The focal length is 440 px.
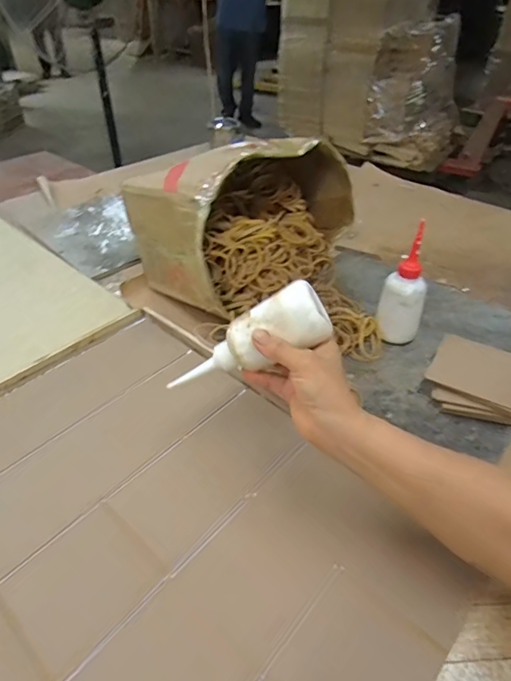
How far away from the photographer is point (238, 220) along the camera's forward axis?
65.7cm

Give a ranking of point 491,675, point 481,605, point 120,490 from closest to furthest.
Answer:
point 491,675, point 481,605, point 120,490

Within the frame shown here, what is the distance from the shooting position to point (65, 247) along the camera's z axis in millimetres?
863

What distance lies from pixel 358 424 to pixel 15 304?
0.584 metres

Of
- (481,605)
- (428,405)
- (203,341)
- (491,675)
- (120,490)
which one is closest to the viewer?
(491,675)

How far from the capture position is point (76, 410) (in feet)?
1.818

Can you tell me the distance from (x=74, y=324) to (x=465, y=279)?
2.232ft

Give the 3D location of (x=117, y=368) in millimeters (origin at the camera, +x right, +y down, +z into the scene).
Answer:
(-189, 39, 608)

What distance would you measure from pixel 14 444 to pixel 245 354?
0.984 ft

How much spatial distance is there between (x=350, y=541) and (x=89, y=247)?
2.340 ft

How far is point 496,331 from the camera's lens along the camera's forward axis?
671 mm

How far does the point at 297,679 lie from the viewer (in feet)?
1.096

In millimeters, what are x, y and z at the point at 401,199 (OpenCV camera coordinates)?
(355, -342, 1078)

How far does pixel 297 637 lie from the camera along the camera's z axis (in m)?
0.353

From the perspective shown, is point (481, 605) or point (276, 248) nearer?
point (481, 605)

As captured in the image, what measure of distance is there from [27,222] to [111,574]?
786 mm

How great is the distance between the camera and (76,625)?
366 mm

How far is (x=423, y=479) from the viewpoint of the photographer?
352mm

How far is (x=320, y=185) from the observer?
29.76 inches

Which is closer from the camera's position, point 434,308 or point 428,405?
point 428,405

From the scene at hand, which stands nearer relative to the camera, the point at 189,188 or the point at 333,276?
the point at 189,188

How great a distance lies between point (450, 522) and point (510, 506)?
0.044 metres

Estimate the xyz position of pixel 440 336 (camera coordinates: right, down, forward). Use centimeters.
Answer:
(27.6, -0.6, 66.3)
